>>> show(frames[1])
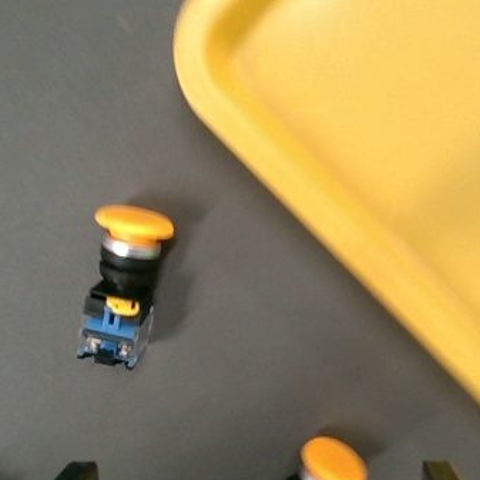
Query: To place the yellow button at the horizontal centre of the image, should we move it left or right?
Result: left
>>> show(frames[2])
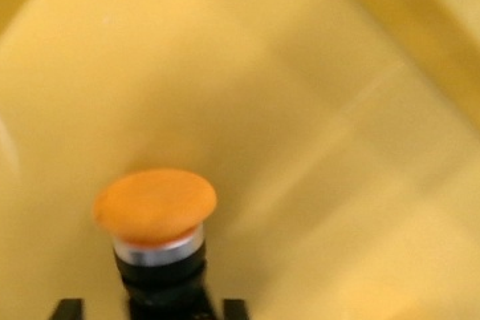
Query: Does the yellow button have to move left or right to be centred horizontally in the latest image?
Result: right
